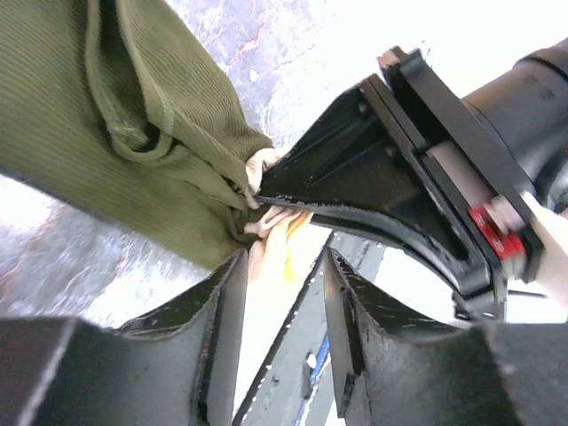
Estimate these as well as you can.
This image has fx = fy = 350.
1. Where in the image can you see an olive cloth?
[106, 115]
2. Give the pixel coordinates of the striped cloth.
striped cloth not visible
